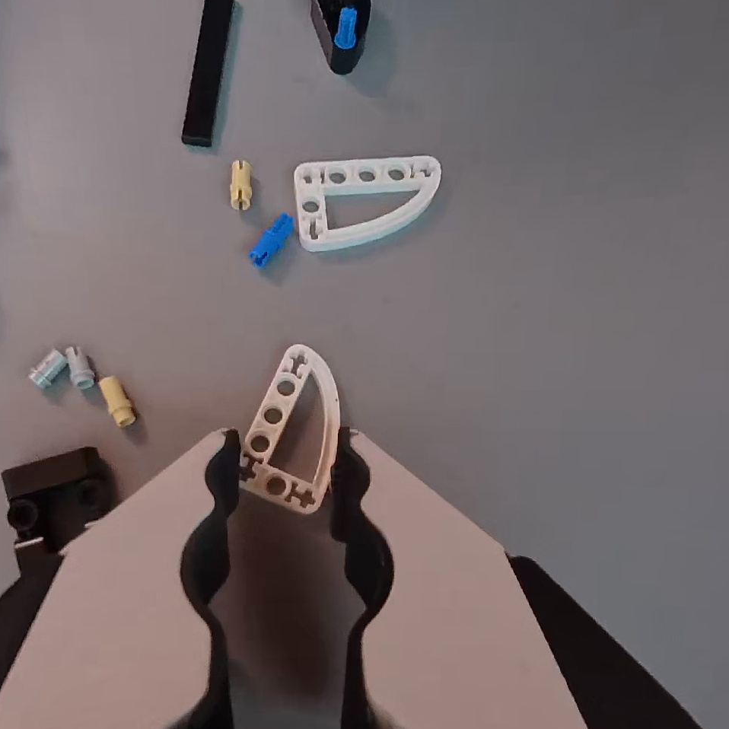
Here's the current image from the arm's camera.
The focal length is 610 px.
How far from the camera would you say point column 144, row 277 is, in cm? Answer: About 16.5 cm
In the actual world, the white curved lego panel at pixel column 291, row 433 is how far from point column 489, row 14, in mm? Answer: About 138 mm
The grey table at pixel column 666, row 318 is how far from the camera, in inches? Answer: About 7.2 in
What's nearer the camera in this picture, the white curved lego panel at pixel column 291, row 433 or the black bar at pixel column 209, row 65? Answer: The white curved lego panel
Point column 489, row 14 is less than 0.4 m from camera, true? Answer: Yes
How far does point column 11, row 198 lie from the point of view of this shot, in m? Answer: About 0.167 m
